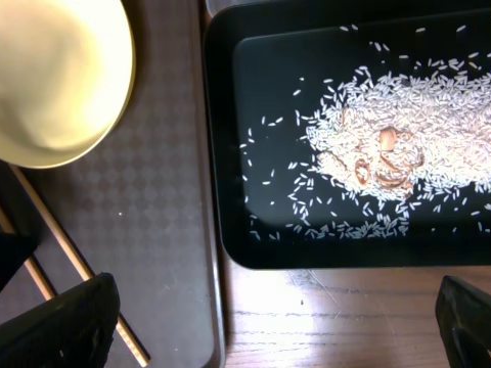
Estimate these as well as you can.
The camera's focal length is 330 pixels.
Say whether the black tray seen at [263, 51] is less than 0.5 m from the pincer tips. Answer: yep
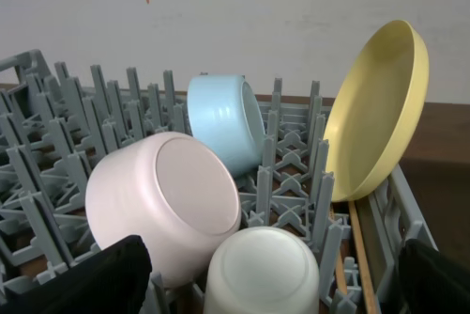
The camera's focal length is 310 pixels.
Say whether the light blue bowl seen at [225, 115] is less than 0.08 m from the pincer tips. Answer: nope
